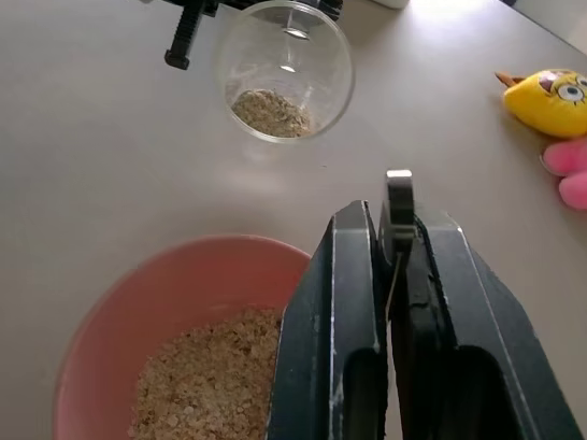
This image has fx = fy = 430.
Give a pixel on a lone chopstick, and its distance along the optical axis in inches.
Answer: No lone chopstick in view, so I can't say.
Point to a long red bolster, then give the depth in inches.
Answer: No long red bolster in view, so I can't say.
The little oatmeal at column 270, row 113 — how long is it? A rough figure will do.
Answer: 2 in
